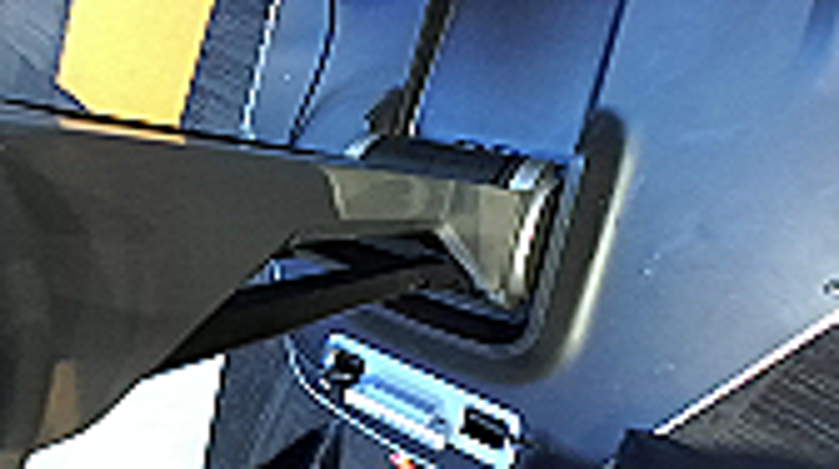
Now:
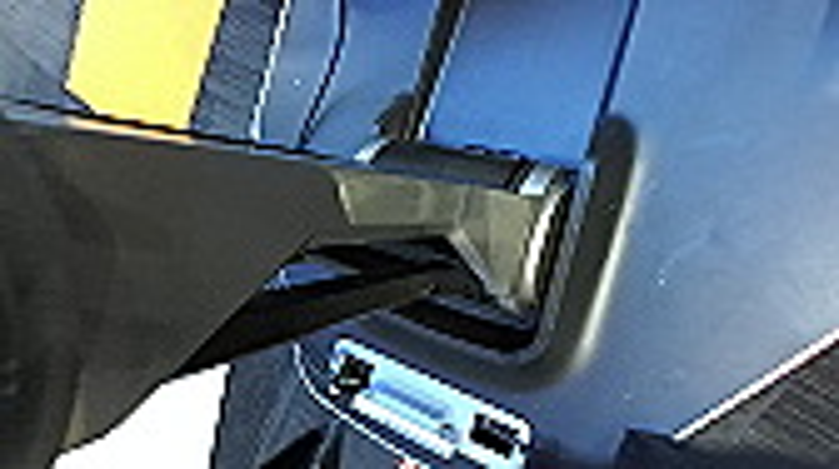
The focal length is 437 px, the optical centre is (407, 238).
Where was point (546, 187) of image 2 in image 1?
[536, 181]
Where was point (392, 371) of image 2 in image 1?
[385, 366]
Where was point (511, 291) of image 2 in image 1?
[501, 286]
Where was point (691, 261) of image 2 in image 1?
[679, 255]
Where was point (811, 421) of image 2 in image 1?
[798, 411]
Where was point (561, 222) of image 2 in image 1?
[551, 216]
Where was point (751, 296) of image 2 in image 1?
[737, 290]
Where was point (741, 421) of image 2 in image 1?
[730, 411]
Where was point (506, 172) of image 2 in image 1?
[496, 166]
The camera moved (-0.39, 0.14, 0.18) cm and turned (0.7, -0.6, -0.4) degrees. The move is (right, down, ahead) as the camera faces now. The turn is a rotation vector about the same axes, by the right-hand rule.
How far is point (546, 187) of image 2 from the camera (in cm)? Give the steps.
Match in image 1: (536, 181)
Lens distortion: small
Corrected for the turn = (536, 181) rotated by (-0.7, 0.6, 0.4) degrees = (541, 187)
Parallax in x = 541 - 546 = -5 px, too small to triangulate
Estimated depth ~ 32.3 cm
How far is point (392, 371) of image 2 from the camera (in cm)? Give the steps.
Match in image 1: (385, 366)
Lens distortion: small
Corrected for the turn = (385, 366) rotated by (-0.7, 0.6, 0.4) degrees = (389, 372)
Parallax in x = 389 - 392 = -3 px, too small to triangulate
Estimated depth ~ 44.9 cm
